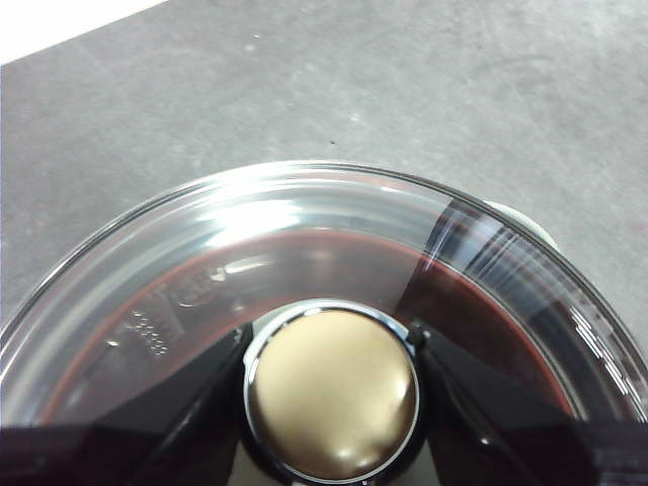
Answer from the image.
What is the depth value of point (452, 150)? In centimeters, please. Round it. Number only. 43
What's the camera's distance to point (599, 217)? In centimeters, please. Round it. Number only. 39
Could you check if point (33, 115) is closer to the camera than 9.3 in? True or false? false
